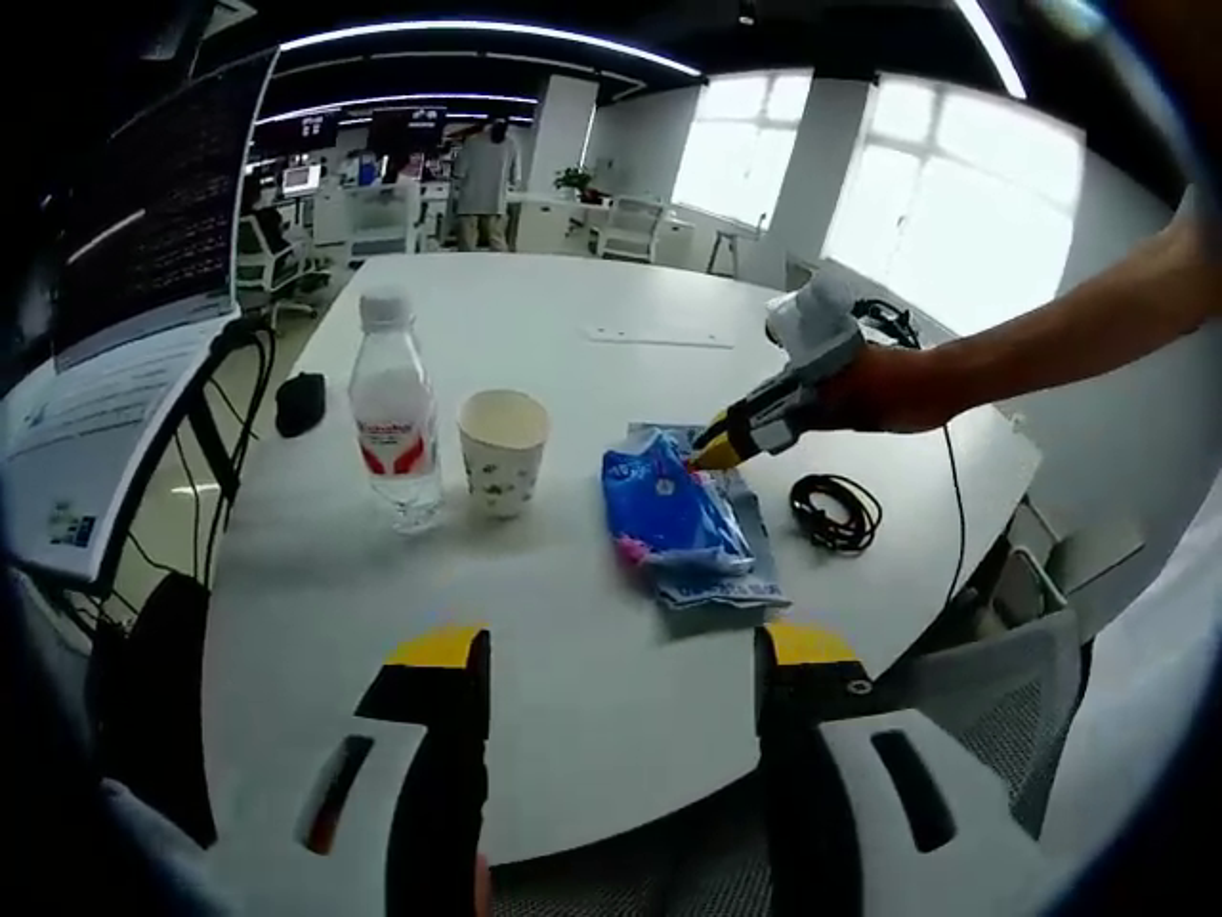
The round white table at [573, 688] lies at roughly 21.6 centimetres from the camera.
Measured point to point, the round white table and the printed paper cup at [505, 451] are 15.7 centimetres apart.
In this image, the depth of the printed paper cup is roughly 25.4 centimetres.
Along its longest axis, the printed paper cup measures 9.7 centimetres.
